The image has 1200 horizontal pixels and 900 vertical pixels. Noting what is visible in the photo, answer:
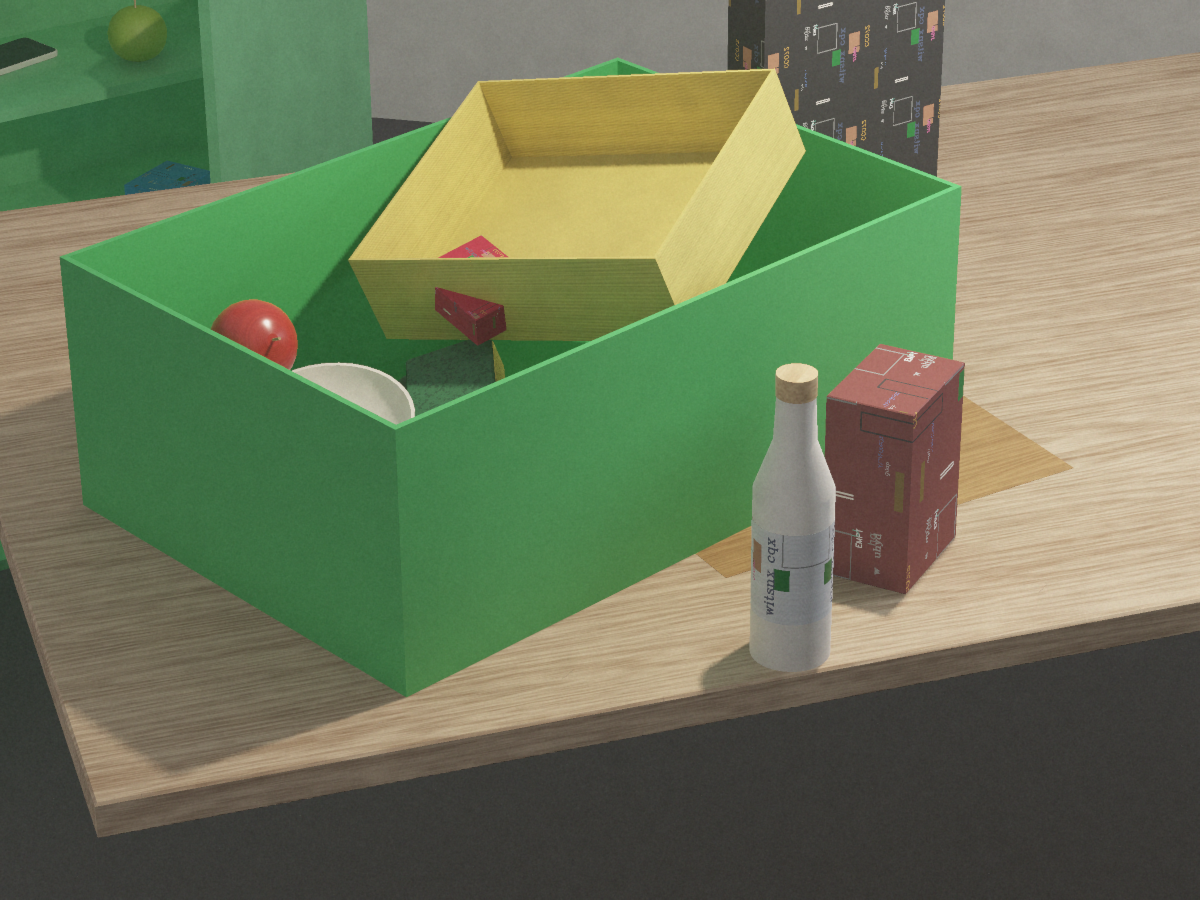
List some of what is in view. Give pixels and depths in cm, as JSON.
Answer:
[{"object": "bin", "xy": [582, 201], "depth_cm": 264.4}, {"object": "box", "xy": [894, 465], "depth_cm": 238.9}]

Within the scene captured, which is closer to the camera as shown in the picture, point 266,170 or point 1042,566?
point 1042,566

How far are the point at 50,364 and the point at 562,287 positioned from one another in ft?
1.85

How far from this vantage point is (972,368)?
9.098ft

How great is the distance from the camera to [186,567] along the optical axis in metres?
2.48

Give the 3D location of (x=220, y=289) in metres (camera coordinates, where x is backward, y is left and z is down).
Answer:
(-2.585, 0.308, -0.130)

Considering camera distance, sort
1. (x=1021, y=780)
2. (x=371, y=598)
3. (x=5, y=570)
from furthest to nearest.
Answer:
1. (x=5, y=570)
2. (x=1021, y=780)
3. (x=371, y=598)

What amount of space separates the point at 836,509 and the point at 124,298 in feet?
1.85

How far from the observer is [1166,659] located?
3840 millimetres

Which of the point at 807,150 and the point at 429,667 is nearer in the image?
the point at 429,667

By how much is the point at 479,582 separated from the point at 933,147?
0.76 meters

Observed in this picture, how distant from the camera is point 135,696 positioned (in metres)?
2.32

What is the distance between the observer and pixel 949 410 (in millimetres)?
2432

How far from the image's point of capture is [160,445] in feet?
8.03

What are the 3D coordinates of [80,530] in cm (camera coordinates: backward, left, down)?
(-253.2, 41.3, 6.4)

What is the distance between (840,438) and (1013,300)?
542 millimetres

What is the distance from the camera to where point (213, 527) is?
243.1 centimetres

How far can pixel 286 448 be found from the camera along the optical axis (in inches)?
91.29
